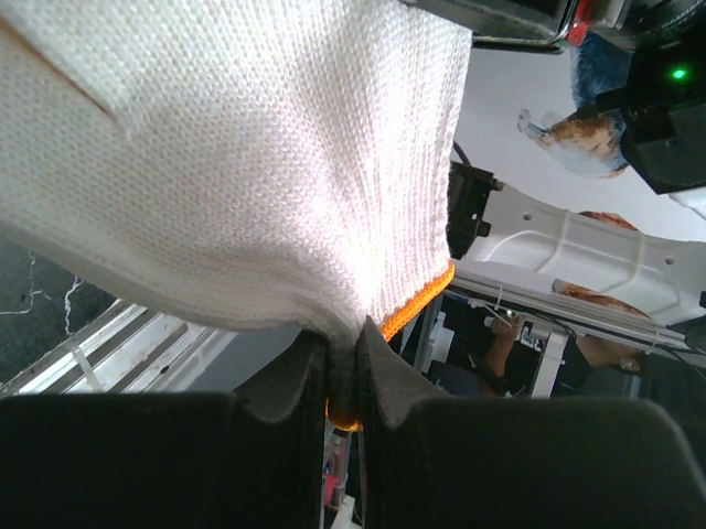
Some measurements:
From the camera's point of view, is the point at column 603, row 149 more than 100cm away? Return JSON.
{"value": false}

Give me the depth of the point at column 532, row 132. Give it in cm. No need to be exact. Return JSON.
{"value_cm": 63}

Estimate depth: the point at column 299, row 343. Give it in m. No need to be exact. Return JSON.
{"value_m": 0.11}

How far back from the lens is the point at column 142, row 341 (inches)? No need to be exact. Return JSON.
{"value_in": 10}

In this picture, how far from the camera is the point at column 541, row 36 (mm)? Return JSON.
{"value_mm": 105}

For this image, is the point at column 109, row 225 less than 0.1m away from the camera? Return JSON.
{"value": true}

